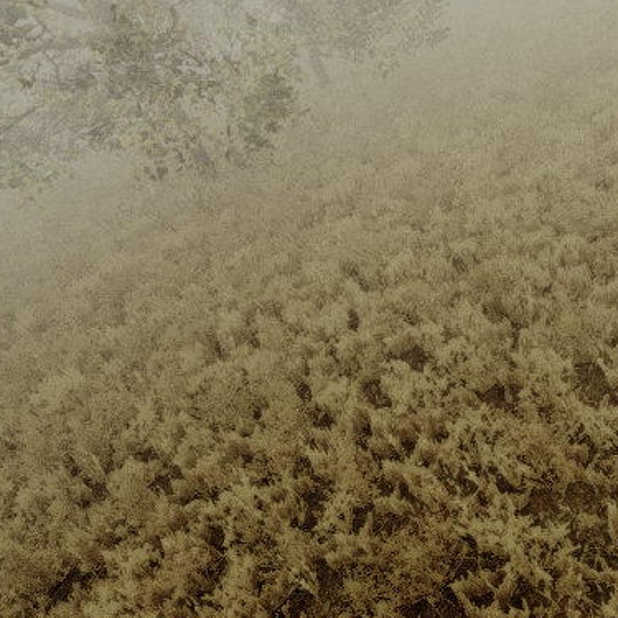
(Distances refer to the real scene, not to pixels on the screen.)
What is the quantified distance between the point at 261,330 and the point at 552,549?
15.4 feet

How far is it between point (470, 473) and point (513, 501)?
1.32 ft

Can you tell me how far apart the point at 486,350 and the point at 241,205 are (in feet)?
24.5

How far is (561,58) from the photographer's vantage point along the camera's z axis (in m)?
11.0

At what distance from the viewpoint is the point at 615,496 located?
4017 mm

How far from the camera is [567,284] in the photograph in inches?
222

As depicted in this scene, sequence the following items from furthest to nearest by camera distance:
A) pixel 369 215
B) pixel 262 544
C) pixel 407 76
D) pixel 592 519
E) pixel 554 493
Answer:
pixel 407 76 > pixel 369 215 > pixel 262 544 > pixel 554 493 > pixel 592 519

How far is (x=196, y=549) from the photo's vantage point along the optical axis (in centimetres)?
505

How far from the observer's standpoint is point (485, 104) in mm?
10383

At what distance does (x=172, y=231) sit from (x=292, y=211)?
3.60m

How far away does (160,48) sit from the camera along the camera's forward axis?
10.1 metres

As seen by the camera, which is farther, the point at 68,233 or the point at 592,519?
the point at 68,233

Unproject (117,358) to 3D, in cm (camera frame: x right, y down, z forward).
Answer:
(-284, 70, 855)

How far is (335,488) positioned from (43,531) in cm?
307

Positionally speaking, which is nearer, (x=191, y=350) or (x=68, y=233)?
(x=191, y=350)

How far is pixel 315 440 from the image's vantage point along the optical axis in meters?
5.41

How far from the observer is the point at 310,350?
6.91 m

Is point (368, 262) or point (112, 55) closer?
point (368, 262)

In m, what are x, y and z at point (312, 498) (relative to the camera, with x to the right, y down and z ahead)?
(0.07, 1.79, 5.30)

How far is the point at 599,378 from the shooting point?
4.87 meters

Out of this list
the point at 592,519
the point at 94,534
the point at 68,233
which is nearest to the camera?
the point at 592,519

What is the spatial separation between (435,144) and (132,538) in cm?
795

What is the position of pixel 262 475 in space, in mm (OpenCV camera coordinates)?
(-404, 1560, 5305)
